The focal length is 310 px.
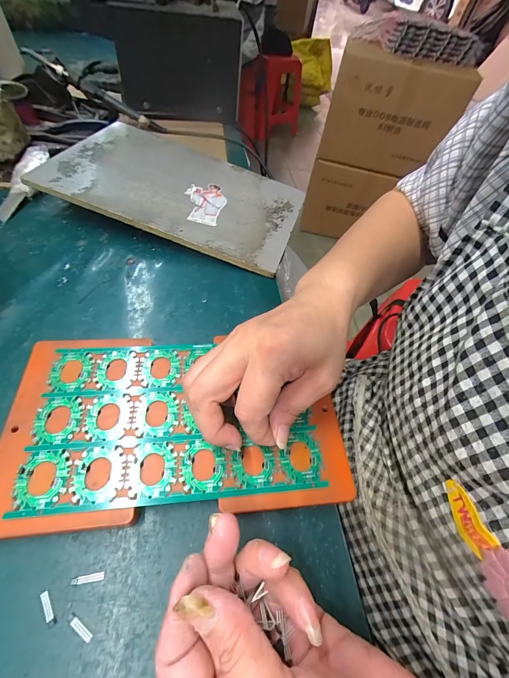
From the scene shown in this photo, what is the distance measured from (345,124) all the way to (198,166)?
120.8 centimetres

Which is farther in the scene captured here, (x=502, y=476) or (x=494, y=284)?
(x=494, y=284)

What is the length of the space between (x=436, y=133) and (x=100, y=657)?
1.732 m

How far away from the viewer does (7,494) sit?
0.192 m

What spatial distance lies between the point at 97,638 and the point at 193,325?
22.3 cm

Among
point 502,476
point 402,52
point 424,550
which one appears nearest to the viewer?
point 502,476

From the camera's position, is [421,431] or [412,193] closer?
[421,431]

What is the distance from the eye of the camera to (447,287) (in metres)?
0.213

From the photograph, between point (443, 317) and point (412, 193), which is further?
point (412, 193)

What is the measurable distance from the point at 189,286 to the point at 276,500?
221mm

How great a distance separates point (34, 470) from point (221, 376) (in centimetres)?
14.0

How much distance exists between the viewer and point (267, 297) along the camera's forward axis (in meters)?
0.328

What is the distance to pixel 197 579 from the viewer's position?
0.448ft

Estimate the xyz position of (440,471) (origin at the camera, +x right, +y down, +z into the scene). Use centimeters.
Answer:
(11.1, 8.0, 18.4)

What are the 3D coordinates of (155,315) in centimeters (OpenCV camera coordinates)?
(-9.7, -2.3, 30.2)

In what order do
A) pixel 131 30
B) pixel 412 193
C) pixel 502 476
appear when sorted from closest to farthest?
pixel 502 476 → pixel 412 193 → pixel 131 30

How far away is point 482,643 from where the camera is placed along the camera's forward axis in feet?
0.614

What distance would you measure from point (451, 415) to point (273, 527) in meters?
0.135

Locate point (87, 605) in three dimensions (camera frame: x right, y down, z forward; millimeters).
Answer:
(-96, 154, 178)

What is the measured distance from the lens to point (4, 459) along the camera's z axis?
20.5 cm

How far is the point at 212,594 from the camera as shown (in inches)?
5.23

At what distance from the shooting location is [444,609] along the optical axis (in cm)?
20.1

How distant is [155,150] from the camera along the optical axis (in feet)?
1.395
